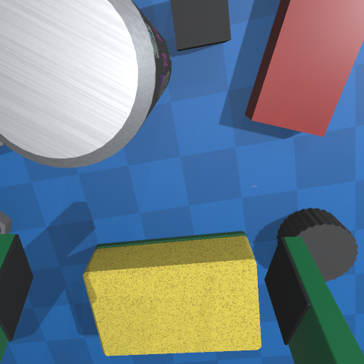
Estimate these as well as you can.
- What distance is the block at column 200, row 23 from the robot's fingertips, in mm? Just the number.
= 127
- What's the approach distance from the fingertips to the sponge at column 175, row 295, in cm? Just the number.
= 5.5
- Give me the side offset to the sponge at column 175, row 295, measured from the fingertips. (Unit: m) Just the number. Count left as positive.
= -0.017
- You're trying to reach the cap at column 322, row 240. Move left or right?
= right
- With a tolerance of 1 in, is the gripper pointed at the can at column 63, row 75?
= No
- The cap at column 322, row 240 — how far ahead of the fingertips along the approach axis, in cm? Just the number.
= 7.3
